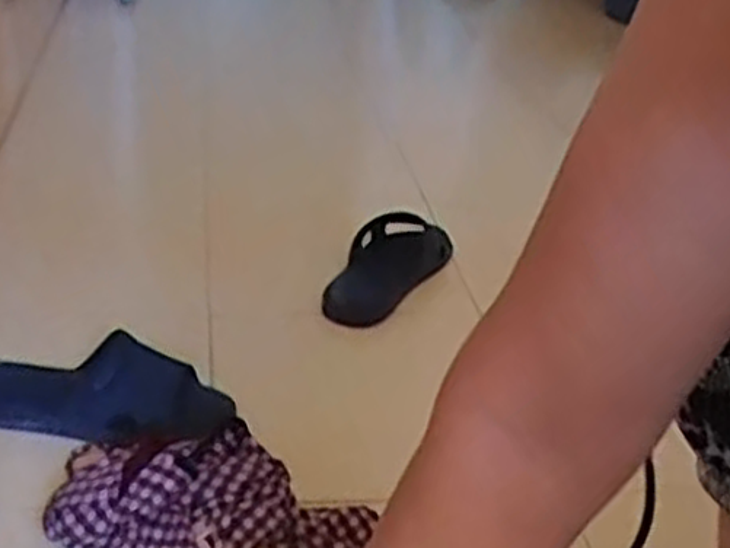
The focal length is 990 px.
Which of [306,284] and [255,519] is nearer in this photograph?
[255,519]

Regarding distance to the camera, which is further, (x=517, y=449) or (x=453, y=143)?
(x=453, y=143)

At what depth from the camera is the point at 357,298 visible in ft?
3.542

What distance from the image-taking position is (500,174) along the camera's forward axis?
2419 millimetres

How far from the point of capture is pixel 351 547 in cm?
75.1

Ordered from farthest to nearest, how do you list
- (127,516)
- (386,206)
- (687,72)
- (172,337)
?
1. (386,206)
2. (172,337)
3. (127,516)
4. (687,72)

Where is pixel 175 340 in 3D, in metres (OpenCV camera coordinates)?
(-0.434, 0.152, 2.266)

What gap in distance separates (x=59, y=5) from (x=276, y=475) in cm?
153.1

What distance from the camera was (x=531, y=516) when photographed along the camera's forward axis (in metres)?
0.382

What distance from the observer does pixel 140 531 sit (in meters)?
0.712

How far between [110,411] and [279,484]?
0.171m

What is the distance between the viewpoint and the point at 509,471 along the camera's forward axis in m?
0.377

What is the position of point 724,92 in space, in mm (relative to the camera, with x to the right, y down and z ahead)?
(105, -53, 293)

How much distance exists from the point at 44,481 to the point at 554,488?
557 millimetres

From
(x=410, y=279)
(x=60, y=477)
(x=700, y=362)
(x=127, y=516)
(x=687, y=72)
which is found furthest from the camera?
(x=410, y=279)

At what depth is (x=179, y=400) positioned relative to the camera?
87.1 cm

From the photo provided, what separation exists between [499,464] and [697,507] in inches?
11.10

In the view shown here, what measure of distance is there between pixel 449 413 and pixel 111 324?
181.6cm

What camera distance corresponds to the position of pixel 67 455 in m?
0.837

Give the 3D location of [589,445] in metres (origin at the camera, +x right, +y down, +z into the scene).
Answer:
(0.082, 0.063, 0.368)

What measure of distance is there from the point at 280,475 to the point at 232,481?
0.042 meters

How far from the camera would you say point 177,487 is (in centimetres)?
71.6

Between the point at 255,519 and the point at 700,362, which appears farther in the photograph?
the point at 255,519
